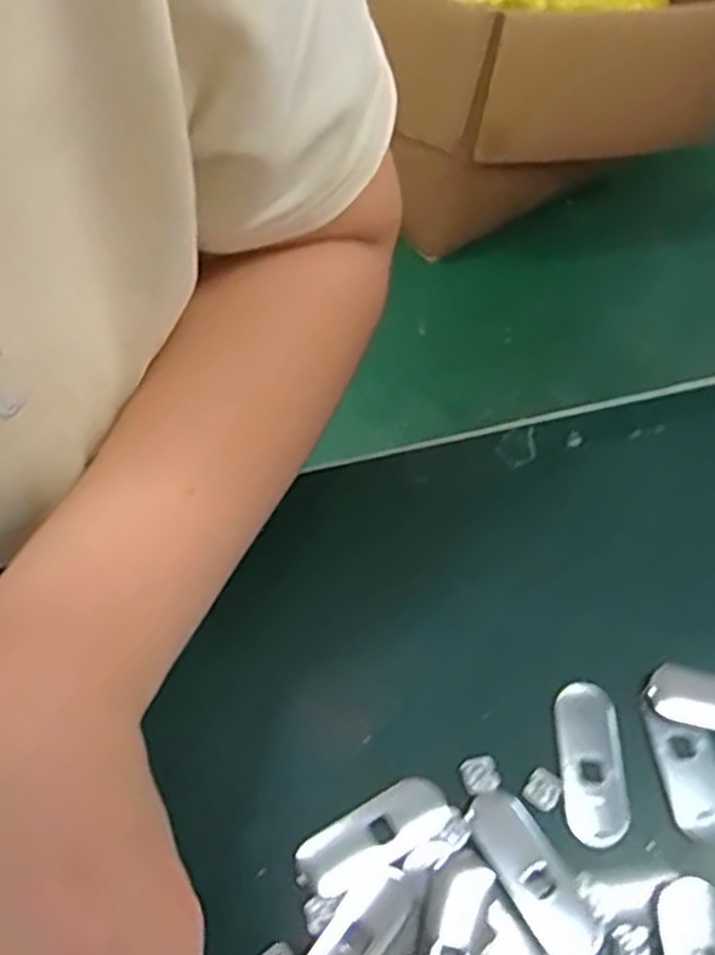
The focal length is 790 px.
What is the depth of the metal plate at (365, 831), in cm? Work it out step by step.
Opposite edges: (299, 882), (442, 792)
Actual span ≈ 5.4 cm
Span in the image = √((442 − 299)² + (882 − 792)²) = 169 px
Distance from the camera = focal length × actual span ÷ span in the image = 790 × 5.4 ÷ 169 = 25.2 cm
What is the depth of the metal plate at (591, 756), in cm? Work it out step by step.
Opposite edges: (578, 682), (602, 849)
Actual span ≈ 5.6 cm
Span in the image = √((602 − 578)² + (849 − 682)²) = 169 px
Distance from the camera = focal length × actual span ÷ span in the image = 790 × 5.6 ÷ 169 = 26.2 cm
